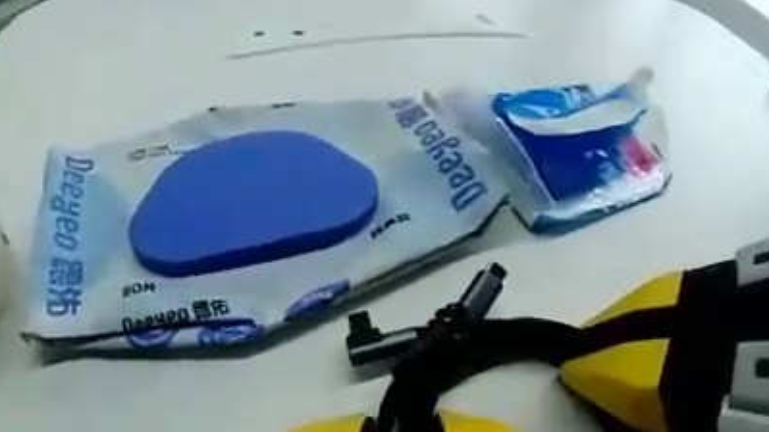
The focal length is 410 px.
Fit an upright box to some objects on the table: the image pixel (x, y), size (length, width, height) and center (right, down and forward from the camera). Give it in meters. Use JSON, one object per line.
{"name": "wet wipes package", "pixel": [426, 188], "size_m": [0.207, 0.127, 0.025], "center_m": [-0.060, -0.010, 0.172]}

